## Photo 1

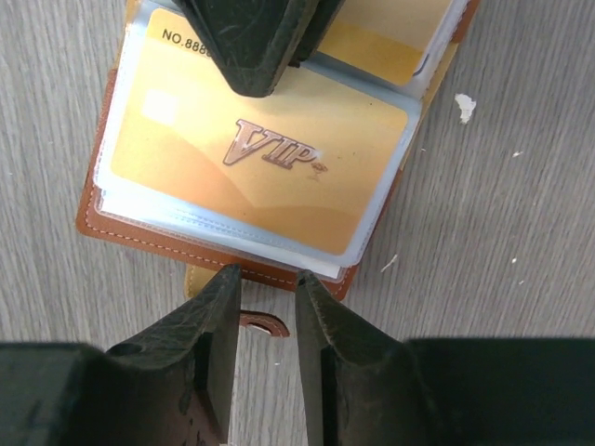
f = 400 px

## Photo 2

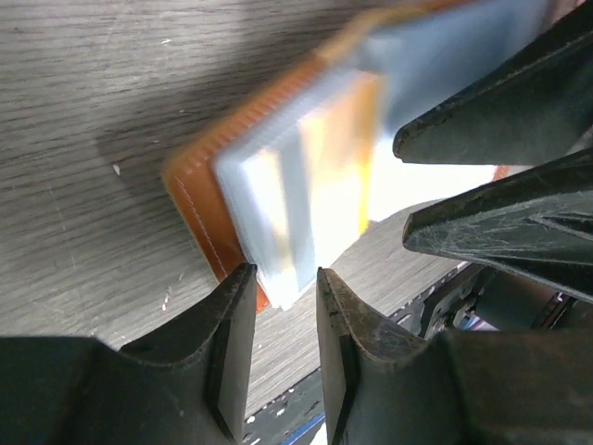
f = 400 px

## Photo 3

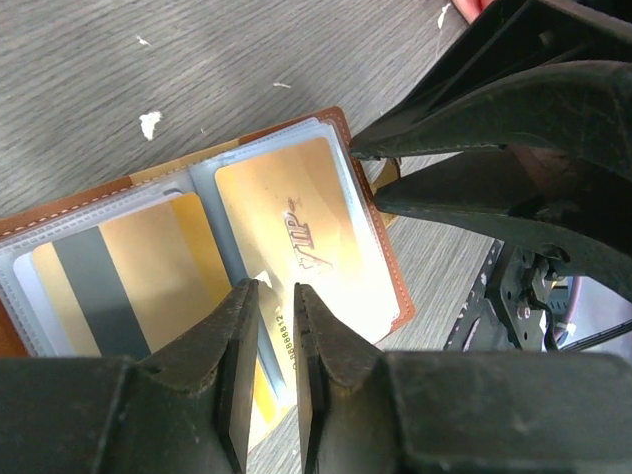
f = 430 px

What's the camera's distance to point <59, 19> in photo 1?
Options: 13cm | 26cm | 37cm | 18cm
13cm
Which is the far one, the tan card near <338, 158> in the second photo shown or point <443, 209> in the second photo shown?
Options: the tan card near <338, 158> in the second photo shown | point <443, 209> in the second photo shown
the tan card near <338, 158> in the second photo shown
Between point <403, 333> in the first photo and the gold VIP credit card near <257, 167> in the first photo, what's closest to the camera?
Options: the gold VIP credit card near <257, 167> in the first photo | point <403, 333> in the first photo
the gold VIP credit card near <257, 167> in the first photo
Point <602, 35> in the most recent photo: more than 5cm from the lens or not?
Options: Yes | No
Yes
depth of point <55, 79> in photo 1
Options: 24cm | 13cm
13cm
